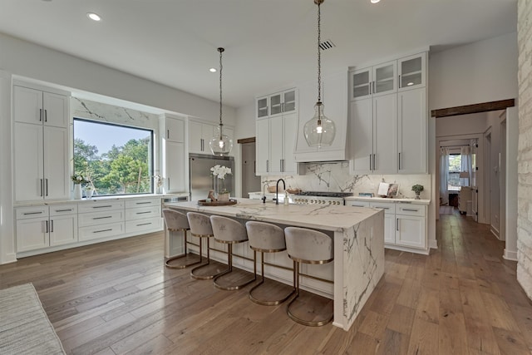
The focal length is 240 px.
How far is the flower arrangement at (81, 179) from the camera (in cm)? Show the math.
Edge pixels: (71, 178), (90, 180)
Physical size: about 35.9 cm
Size in pixels = sqrt((90 - 71)^2 + (180 - 178)^2) = 19 px
Depth = focal length * physical size / size in pixels = 240 * 35.9 / 19 = 453.5 cm
